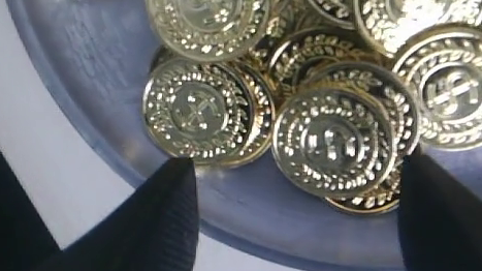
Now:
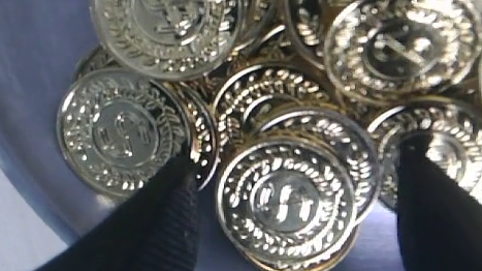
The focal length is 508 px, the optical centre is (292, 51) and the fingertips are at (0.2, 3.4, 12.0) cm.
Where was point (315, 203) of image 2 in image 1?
[357, 139]
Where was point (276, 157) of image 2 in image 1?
[311, 107]
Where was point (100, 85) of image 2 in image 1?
[170, 73]
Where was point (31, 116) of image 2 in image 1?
[118, 112]
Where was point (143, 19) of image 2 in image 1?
[190, 15]
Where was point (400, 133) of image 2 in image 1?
[424, 68]
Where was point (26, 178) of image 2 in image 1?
[123, 165]
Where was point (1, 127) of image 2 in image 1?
[96, 127]
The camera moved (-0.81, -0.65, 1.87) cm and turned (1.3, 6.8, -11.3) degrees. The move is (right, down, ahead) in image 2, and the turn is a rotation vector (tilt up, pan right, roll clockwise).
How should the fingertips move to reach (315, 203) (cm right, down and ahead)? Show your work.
Match in image 1: (357, 139)
Lens distortion: small
Without the rotation = (357, 139) rotated by (-1.3, -6.8, 11.3) degrees = (277, 155)
Parallax in y = 155 - 203 = -48 px
Pixels from centre = 155 - 51 = 104 px
Depth = (focal length · move down - pixels from centre · move ahead) / parallax = (508 · (-0.65) - 104 · 1.87) / (-48) = (-330.2 - 194.48) / (-48) = -524.68 / (-48) = 10.9 cm
Right of the camera = (x - centre x) · depth / focal length = (315 - 292) · 10.9 / 508 = 0.5 cm
Down from the camera = (y - centre y) · depth / focal length = (203 - 51) · 10.9 / 508 = 3.3 cm
Offset = (right, down, depth) - fingertips = (0.5, 3.3, 10.9) - (0.2, 3.4, 12.0) = (0.3, -0.1, -1.1) cm
Between the fingers? yes
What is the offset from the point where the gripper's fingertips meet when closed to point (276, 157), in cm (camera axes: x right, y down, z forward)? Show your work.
Match in image 1: (311, 107)
Lens distortion: small
Without the rotation = (311, 107) rotated by (-1.3, -6.8, 11.3) degrees = (238, 116)
Parallax in y = 116 - 157 = -41 px
Pixels from centre = 116 - 51 = 65 px
Depth = (focal length · move down - pixels from centre · move ahead) / parallax = (508 · (-0.65) - 65 · 1.87) / (-41) = (-330.2 - 121.55) / (-41) = -451.75 / (-41) = 11.0 cm
Right of the camera = (x - centre x) · depth / focal length = (276 - 292) · 11.0 / 508 = -0.3 cm
Down from the camera = (y - centre y) · depth / focal length = (157 - 51) · 11.0 / 508 = 2.3 cm
Offset = (right, down, depth) - fingertips = (-0.3, 2.3, 11.0) - (0.2, 3.4, 12.0) = (-0.5, -1.1, -1.0) cm
Between the fingers? maybe
